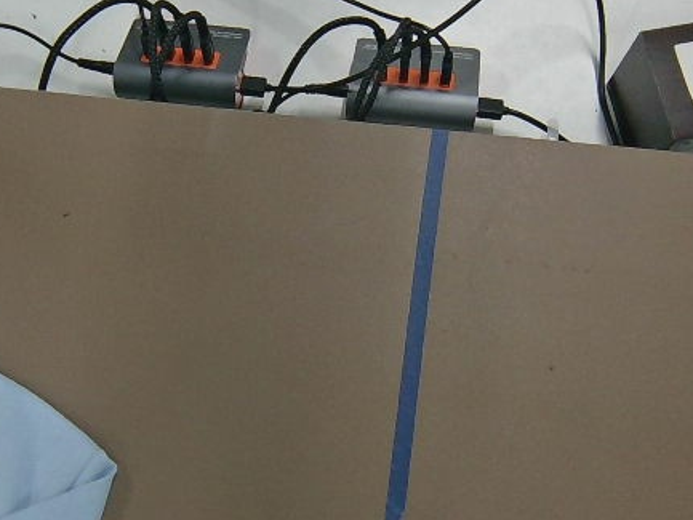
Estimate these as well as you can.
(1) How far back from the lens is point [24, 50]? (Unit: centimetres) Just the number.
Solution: 58.3
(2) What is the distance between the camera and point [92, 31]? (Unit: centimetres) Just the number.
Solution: 59.2
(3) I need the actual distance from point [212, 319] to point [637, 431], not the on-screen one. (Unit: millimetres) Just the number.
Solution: 242
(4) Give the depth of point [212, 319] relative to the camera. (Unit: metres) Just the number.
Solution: 0.421
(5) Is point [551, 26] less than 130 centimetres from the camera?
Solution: yes
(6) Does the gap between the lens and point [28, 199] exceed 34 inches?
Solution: no
